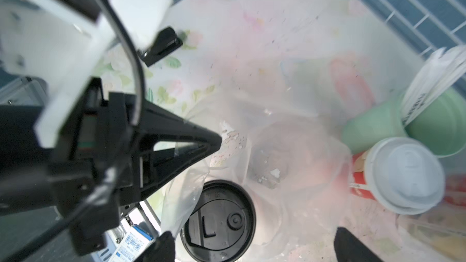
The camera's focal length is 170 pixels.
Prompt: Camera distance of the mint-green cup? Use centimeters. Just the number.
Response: 28.4

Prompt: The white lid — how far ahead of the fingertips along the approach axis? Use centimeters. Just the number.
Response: 11.3

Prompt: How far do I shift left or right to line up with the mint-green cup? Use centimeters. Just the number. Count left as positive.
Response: -31.1

